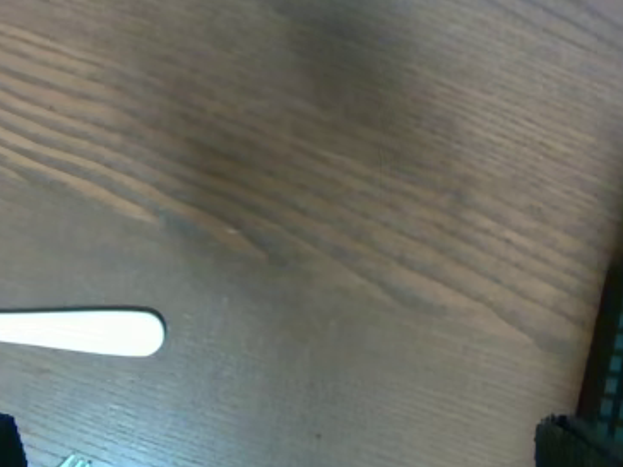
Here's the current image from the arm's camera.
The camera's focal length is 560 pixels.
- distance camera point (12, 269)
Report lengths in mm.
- 276 mm
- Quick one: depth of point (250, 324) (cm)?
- 29.5 cm
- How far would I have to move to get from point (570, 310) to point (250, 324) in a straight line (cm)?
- 18.7 cm
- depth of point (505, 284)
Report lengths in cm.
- 32.8 cm
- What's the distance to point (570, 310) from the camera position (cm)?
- 33.3 cm
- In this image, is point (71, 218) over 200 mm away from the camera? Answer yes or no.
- yes
